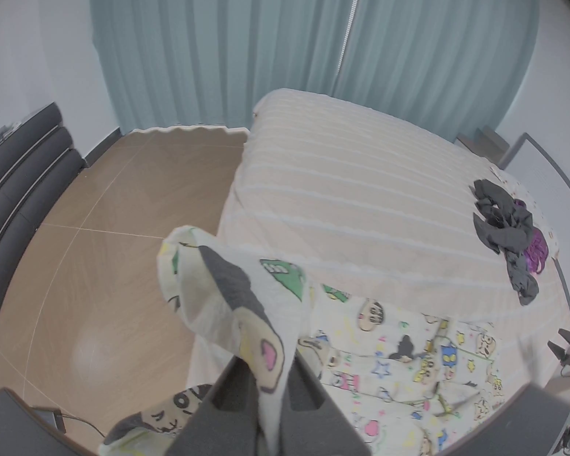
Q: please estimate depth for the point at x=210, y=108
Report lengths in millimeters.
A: about 1269 mm
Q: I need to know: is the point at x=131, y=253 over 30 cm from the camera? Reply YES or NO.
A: YES
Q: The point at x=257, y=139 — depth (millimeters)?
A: about 542 mm
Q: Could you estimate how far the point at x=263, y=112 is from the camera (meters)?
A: about 0.702 m
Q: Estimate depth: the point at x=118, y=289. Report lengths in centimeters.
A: about 55.7 cm
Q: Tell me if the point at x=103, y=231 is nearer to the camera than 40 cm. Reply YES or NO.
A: NO
